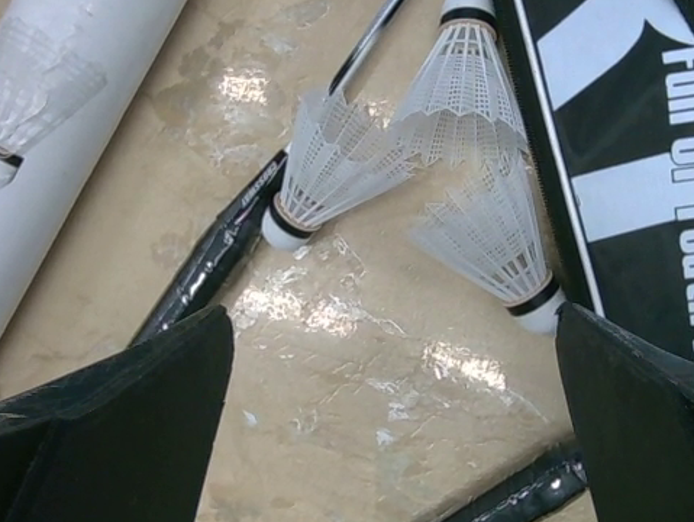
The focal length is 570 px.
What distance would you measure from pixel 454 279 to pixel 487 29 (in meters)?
0.118

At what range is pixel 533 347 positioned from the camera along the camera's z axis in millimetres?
270

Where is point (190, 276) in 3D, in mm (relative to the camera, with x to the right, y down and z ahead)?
(-80, 8, 301)

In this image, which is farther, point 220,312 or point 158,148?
point 158,148

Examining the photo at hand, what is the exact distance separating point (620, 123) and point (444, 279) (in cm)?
10.9

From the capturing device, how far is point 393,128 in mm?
242

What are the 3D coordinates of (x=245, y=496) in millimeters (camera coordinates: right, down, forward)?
(-56, 132, 327)

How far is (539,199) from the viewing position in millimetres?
263

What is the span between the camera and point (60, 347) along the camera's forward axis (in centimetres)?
36.1

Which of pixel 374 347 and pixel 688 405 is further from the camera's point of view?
pixel 374 347

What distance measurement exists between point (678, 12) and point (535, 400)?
0.183m

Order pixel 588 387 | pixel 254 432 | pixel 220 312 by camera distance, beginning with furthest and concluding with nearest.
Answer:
1. pixel 254 432
2. pixel 220 312
3. pixel 588 387

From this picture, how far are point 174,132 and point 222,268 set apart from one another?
87mm

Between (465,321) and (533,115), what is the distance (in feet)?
0.343

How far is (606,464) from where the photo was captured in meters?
0.110

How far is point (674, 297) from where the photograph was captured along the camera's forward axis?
0.736 ft

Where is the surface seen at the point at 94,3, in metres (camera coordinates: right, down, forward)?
(-0.116, -0.119, 0.270)

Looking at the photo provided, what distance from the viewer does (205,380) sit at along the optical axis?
0.426ft

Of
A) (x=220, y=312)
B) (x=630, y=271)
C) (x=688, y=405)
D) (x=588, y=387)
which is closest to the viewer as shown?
(x=688, y=405)

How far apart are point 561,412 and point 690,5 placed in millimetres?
187

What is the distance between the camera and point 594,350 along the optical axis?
11.6 cm

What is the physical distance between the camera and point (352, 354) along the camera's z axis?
301 mm

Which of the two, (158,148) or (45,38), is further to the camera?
(158,148)
